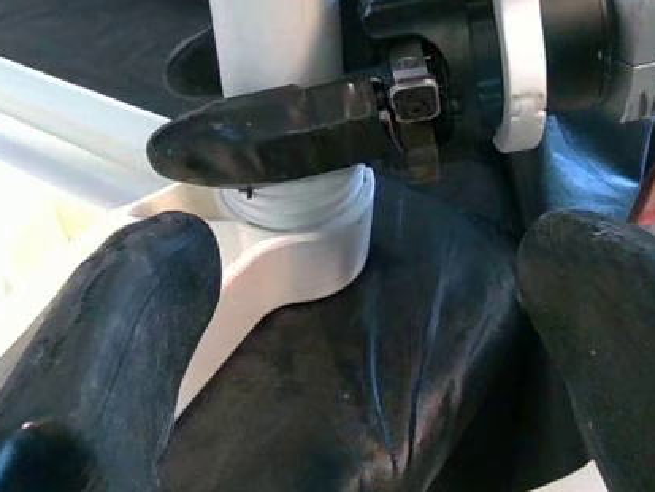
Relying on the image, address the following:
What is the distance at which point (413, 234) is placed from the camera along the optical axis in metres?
0.27

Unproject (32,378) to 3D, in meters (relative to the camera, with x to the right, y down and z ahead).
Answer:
(-0.028, 0.012, 0.061)

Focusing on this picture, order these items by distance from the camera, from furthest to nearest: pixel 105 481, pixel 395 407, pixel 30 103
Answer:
pixel 30 103
pixel 395 407
pixel 105 481

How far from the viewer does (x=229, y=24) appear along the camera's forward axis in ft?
0.59

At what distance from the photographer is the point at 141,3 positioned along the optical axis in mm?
397

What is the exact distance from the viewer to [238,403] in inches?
8.54

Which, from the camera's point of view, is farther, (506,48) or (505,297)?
(505,297)

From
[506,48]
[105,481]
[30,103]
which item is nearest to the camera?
[105,481]

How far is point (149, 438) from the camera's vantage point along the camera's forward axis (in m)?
0.07

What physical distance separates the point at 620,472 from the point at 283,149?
0.12m

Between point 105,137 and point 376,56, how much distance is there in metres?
0.14

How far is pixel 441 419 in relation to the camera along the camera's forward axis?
0.738 feet

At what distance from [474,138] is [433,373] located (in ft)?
0.29

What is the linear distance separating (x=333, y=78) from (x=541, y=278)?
0.11 m

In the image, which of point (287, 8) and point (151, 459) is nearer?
point (151, 459)

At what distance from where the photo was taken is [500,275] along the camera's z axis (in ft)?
0.85

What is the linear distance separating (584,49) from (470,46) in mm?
33

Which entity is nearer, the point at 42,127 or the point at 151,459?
the point at 151,459

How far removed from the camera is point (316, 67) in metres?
0.19

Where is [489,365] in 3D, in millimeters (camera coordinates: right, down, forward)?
(59, 44, 241)

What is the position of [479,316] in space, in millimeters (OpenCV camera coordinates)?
(57, 26, 244)

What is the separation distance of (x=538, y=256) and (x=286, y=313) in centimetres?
14.9

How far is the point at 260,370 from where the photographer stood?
22.4 centimetres
